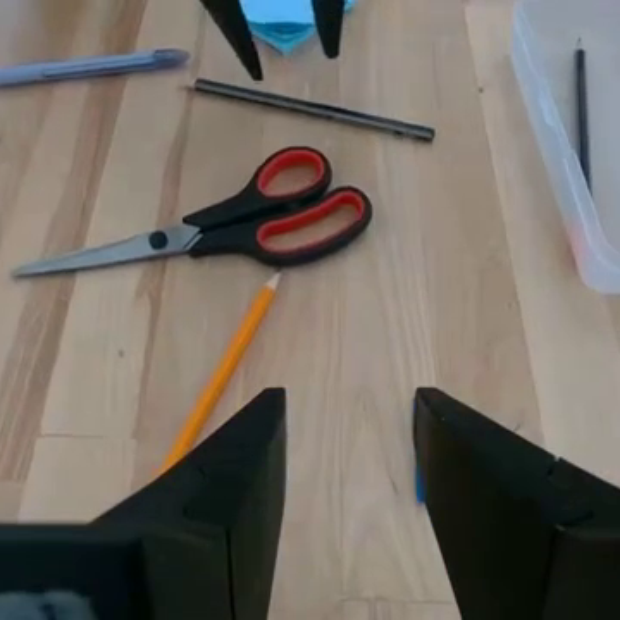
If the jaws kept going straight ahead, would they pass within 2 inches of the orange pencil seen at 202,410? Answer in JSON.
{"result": false}
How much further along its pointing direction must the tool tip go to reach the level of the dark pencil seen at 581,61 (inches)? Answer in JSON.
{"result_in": 12.2}
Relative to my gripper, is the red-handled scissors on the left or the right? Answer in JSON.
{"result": "left"}
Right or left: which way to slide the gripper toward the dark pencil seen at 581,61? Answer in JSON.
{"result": "right"}
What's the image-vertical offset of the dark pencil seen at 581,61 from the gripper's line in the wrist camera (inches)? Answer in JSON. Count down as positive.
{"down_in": -3.3}
